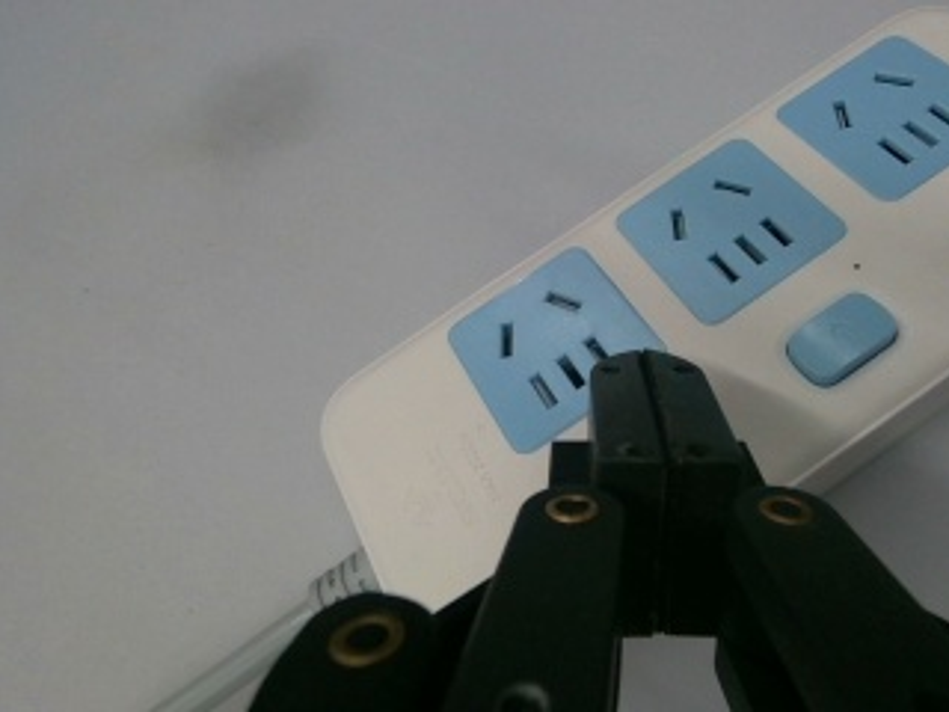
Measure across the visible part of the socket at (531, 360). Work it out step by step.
Physical size ≈ 3.3 cm
Edges: (482, 396), (622, 296)
Apparent size = √((622 - 482)² + (396 - 296)²) = 172 px
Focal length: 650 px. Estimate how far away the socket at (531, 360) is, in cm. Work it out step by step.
Distance from the camera = focal length × physical size / apparent size = 650 × 3.3 / 172 = 12.5 cm
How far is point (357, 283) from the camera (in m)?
0.18
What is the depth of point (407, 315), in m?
0.17
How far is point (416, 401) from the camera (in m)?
0.13
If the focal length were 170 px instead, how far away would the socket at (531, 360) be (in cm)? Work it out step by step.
Distance from the camera = focal length × physical size / apparent size = 170 × 3.3 / 172 = 3.3 cm
